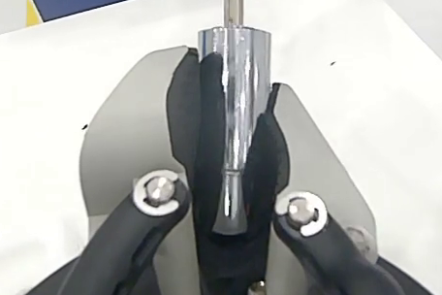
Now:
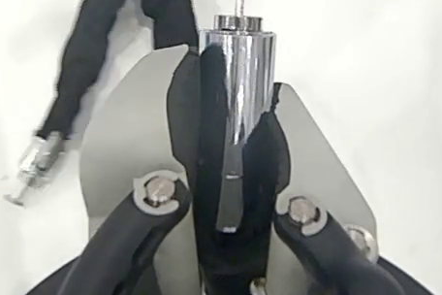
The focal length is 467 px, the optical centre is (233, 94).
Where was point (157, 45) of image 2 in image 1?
hidden
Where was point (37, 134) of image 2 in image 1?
out of view
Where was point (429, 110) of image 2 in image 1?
out of view
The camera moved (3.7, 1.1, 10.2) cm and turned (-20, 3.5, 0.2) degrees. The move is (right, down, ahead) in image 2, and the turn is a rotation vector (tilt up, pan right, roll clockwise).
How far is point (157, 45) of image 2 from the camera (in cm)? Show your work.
Match in image 1: hidden, so can't triangulate
Estimated depth ≈ 25.6 cm
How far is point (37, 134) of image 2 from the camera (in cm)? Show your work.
Match in image 1: out of view, so can't triangulate
Estimated depth ≈ 23.7 cm
